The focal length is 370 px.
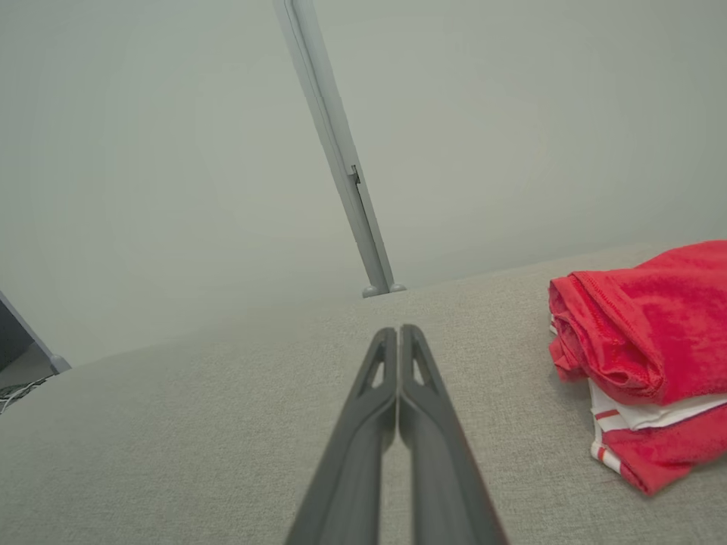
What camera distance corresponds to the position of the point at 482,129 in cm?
66.9

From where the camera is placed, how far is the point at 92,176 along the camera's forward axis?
0.852 metres

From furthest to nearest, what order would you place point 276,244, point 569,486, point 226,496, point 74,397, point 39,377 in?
point 39,377 → point 276,244 → point 74,397 → point 226,496 → point 569,486

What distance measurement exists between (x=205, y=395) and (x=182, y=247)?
57.8 cm

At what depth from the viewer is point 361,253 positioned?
833mm

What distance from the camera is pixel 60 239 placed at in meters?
0.937

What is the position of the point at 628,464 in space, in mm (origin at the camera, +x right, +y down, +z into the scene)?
(150, 109, 191)

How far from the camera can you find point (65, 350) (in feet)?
3.641

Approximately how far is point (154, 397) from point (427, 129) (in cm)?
59.3

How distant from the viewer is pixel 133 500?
0.300 m

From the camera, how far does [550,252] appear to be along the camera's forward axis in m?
0.739

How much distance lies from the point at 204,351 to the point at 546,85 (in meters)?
0.680

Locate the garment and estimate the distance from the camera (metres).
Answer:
(703, 319), 0.210 metres

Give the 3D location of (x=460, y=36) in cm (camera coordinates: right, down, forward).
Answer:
(15.6, -38.1, 61.9)

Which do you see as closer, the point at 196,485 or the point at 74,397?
the point at 196,485

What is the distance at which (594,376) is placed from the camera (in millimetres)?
216

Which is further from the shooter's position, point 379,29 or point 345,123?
point 345,123

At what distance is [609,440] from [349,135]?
0.647 metres
